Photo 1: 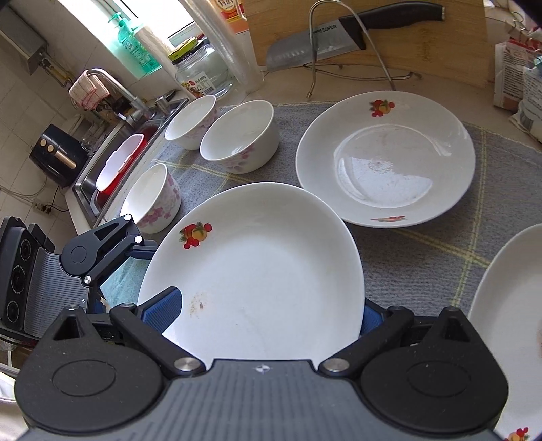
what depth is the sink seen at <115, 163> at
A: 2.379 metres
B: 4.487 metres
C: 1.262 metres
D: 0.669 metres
D
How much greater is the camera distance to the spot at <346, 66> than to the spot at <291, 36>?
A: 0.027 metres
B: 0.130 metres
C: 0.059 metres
C
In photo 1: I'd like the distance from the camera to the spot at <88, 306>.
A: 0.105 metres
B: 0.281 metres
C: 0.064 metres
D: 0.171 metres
D
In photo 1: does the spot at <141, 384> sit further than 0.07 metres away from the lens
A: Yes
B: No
B
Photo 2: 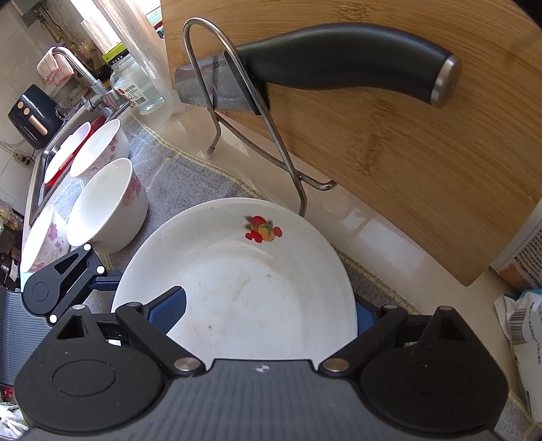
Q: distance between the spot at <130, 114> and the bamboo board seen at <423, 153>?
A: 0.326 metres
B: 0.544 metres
B
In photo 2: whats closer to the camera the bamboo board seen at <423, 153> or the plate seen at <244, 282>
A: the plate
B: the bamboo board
B
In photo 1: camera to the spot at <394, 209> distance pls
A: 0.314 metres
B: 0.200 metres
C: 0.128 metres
B
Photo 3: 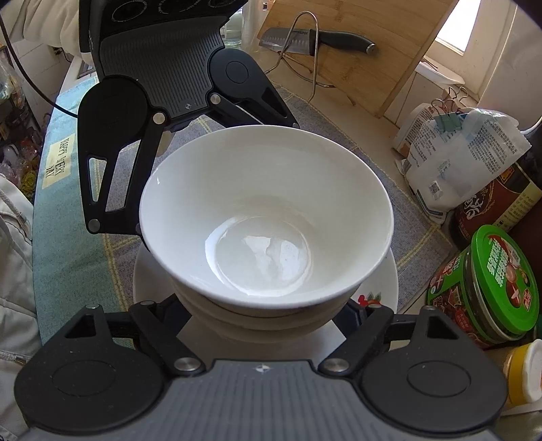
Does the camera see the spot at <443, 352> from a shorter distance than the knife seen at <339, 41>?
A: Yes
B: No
A
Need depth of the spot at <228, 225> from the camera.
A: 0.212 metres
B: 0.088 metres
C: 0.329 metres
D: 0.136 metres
D
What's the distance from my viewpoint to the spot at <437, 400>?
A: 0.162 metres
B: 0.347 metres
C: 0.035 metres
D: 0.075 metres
C
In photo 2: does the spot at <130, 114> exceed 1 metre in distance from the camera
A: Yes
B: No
B
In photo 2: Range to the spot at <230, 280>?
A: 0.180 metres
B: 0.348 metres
A
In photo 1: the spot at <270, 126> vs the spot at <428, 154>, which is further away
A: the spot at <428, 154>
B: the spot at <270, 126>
B
